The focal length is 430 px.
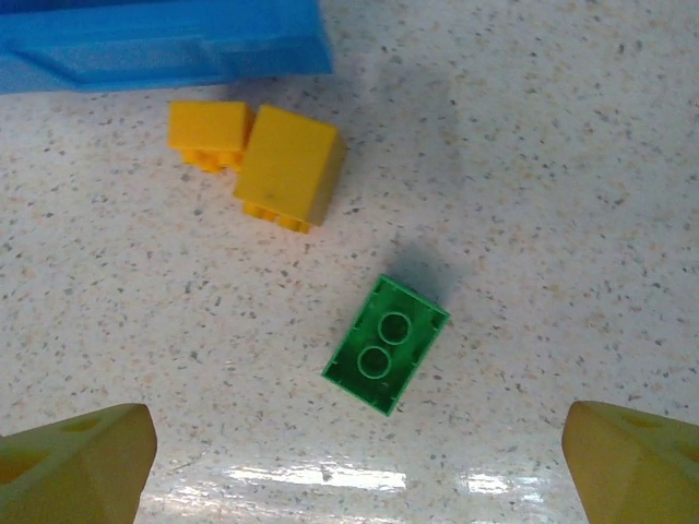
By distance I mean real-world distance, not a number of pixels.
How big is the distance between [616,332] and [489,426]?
0.067 m

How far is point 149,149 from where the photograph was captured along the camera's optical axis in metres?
0.204

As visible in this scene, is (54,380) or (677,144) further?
(54,380)

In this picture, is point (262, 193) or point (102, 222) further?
point (102, 222)

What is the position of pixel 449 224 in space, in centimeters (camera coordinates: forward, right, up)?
(18.8, 4.3, 1.8)

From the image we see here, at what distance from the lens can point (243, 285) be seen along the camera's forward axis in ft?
0.654

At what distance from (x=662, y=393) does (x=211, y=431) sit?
20.1 cm

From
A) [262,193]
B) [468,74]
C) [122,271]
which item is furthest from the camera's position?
[122,271]

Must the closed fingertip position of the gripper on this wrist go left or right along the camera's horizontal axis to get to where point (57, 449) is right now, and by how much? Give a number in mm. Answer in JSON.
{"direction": "left", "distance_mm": 50}

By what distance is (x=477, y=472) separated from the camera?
0.188 metres

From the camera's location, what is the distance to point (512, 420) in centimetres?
18.6

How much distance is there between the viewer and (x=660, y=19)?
17.6 centimetres

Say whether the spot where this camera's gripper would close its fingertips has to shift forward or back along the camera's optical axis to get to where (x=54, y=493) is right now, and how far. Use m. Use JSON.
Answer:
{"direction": "back", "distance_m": 0.029}

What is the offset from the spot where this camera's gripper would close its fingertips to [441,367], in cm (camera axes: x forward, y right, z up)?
(9.6, 3.9, -1.0)

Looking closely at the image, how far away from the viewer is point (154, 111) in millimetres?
203

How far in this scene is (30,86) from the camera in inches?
7.00

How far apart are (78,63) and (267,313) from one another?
4.91 inches

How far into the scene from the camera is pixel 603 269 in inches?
7.10

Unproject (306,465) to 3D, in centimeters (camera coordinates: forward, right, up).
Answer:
(19.7, -2.1, -9.2)

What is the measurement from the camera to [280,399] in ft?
0.650

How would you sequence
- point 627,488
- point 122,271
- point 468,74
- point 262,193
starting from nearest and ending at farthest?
point 627,488, point 262,193, point 468,74, point 122,271

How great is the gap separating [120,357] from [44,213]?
82 millimetres

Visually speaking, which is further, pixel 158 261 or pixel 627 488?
pixel 158 261

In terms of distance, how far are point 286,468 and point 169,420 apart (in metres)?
0.061

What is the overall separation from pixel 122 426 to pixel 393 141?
0.152 m

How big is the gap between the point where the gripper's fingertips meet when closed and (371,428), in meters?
0.108

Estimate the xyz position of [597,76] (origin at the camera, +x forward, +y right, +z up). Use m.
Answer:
(0.179, 0.105, 0.080)
